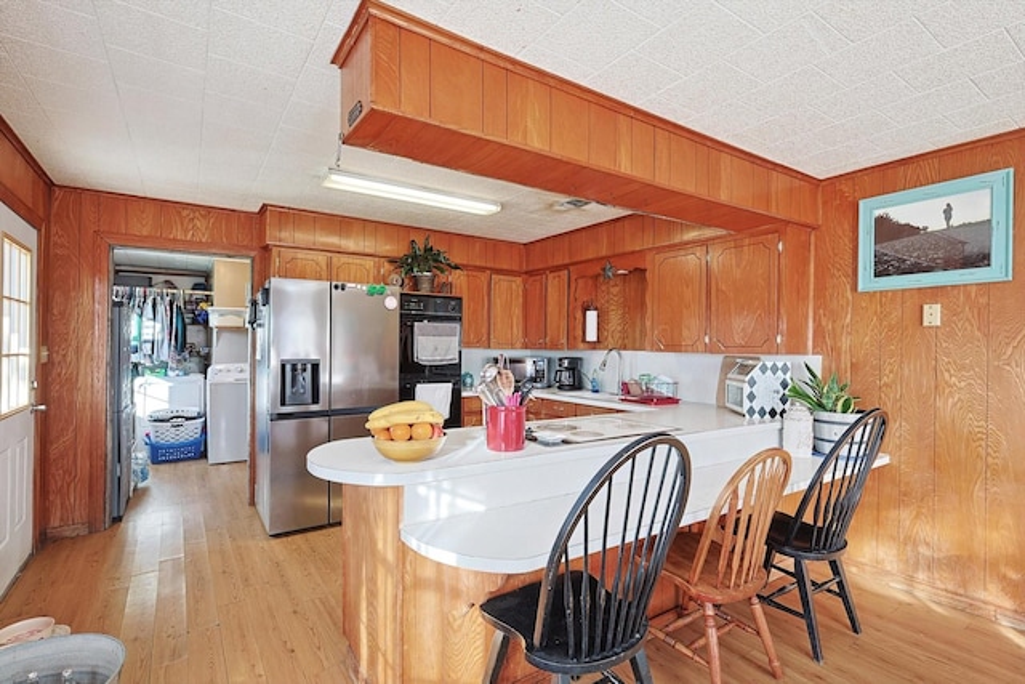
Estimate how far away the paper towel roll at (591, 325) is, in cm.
466.4
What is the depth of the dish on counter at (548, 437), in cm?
224.2
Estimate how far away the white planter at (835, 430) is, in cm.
275.8
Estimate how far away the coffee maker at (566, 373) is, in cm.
503.1
